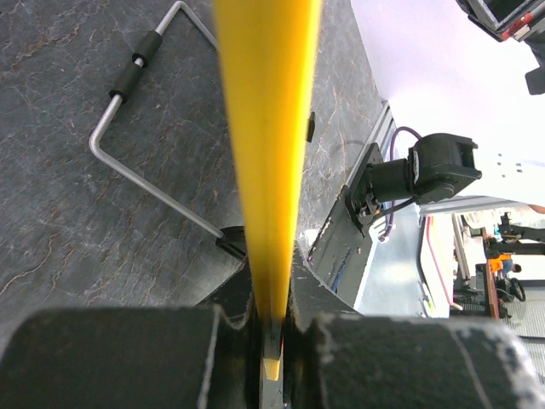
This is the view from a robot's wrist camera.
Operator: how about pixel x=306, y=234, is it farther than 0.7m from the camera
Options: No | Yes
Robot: No
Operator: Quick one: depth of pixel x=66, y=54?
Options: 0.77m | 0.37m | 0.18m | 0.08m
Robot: 0.18m
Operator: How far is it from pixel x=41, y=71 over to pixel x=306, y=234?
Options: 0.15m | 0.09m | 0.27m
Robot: 0.27m
